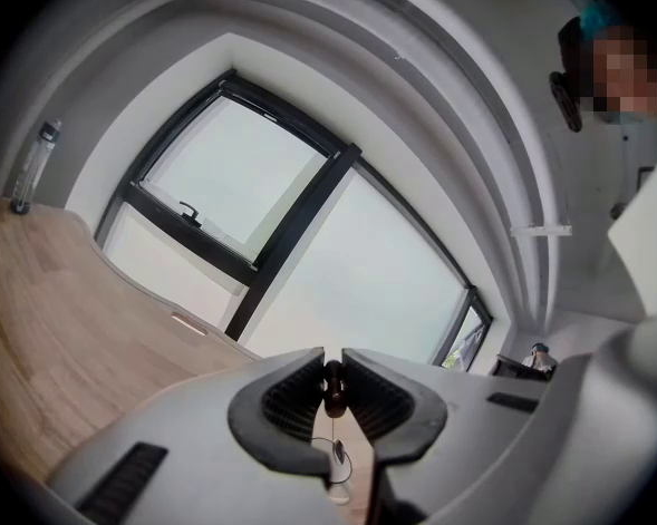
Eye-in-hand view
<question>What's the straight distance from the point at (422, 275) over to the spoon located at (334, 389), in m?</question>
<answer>1.332 m</answer>
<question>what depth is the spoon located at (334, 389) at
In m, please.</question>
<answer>0.081 m</answer>
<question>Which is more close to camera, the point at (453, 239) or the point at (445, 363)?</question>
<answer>the point at (453, 239)</answer>
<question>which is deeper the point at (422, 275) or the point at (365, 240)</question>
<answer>the point at (422, 275)</answer>
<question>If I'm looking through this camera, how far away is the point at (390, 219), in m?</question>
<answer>1.079 m</answer>
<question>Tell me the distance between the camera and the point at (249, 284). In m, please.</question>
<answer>0.748 m</answer>
